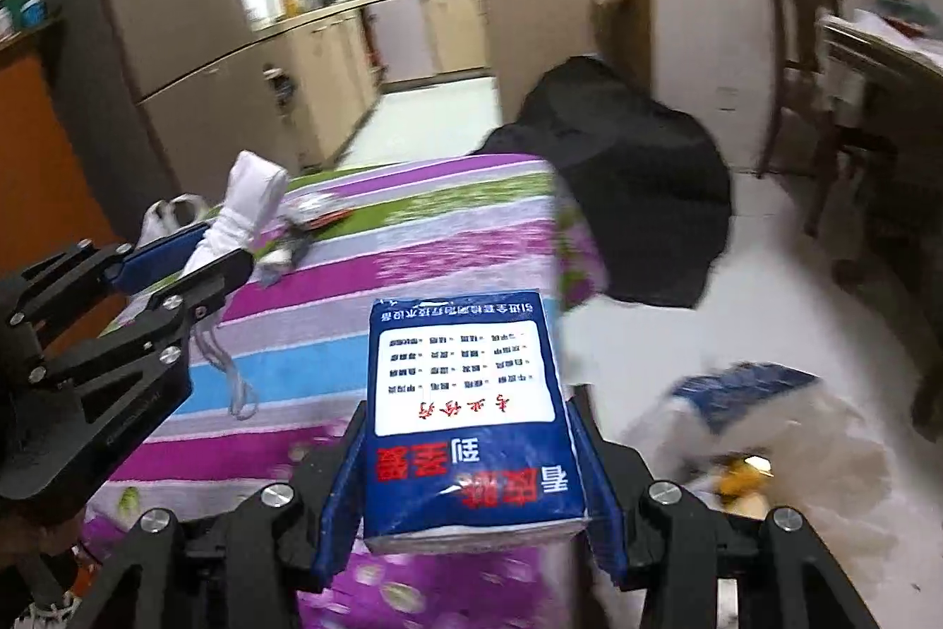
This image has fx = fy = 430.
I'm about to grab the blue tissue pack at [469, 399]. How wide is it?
About 4.7 centimetres.
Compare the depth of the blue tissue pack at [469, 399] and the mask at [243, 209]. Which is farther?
I'd go with the mask.
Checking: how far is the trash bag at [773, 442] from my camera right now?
Somewhere near 31.8 centimetres.
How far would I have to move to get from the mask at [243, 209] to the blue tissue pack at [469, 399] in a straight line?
They're about 14.4 centimetres apart.
